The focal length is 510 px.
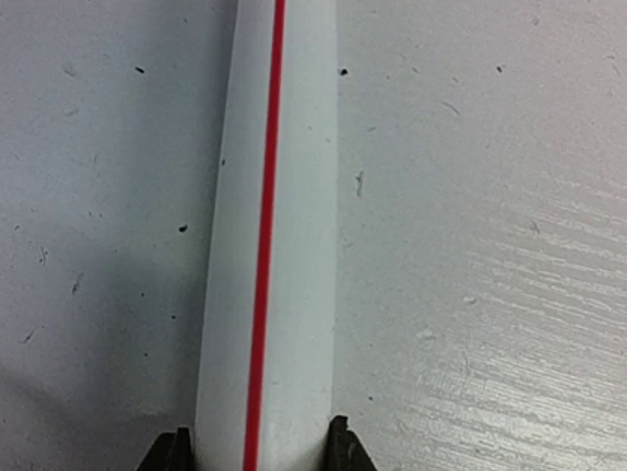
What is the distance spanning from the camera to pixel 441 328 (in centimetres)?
10.9

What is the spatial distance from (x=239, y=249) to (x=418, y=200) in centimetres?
4.3

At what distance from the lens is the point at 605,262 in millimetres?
111

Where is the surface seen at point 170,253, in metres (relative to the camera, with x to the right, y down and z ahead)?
(-0.033, 0.004, 0.116)

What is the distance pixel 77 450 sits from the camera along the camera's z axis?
4.02 inches

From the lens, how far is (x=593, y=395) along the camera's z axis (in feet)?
0.335

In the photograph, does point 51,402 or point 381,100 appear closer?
point 51,402

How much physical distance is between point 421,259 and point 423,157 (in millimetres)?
25

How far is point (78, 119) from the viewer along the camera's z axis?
12.9 cm

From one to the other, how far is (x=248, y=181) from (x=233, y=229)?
1.2 cm

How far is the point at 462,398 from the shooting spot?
104 millimetres

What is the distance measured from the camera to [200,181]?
121mm

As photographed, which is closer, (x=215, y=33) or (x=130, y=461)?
(x=130, y=461)

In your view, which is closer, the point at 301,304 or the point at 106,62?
the point at 301,304

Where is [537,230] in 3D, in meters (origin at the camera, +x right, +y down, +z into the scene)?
(0.053, 0.000, 0.114)

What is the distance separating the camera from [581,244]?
0.113m

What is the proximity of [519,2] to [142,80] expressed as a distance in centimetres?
11.4

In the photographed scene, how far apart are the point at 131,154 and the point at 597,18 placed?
0.144 meters

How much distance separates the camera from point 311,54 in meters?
0.126

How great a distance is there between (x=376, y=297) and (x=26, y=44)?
133mm

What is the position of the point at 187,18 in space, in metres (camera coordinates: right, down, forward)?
(-0.036, -0.064, 0.138)
